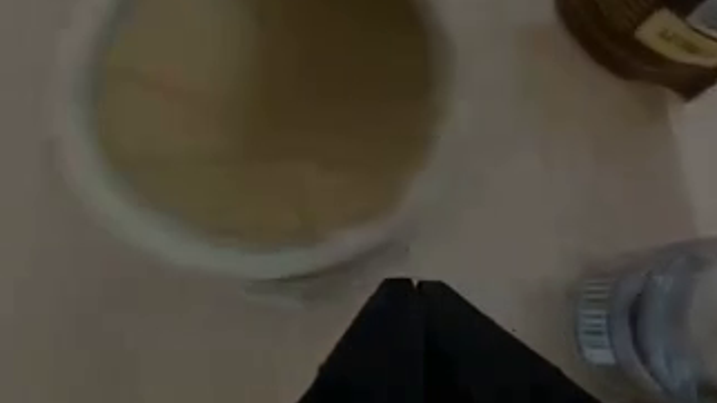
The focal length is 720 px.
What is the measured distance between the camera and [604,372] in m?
0.204

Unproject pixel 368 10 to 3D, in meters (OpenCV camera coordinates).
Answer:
(0.001, -0.028, 0.106)

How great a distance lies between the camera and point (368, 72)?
0.348 ft

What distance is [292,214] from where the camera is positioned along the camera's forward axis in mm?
100

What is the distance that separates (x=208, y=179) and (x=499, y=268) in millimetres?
126

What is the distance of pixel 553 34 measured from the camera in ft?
0.732

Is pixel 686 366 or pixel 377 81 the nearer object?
pixel 377 81

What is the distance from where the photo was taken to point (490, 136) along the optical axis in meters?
0.217

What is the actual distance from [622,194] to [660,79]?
0.037 meters

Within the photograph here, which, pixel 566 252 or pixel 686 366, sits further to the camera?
pixel 566 252

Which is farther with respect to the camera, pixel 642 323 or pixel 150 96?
pixel 642 323

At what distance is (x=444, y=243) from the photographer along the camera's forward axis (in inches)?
8.28

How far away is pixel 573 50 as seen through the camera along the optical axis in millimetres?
222

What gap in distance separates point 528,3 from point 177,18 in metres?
0.147

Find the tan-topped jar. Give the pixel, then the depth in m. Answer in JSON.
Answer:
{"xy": [259, 81], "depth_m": 0.107}

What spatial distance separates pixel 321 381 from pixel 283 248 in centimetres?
2.8

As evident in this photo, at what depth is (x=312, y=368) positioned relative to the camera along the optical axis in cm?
20.3

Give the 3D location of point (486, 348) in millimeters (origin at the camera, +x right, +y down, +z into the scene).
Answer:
(14, 16, 80)
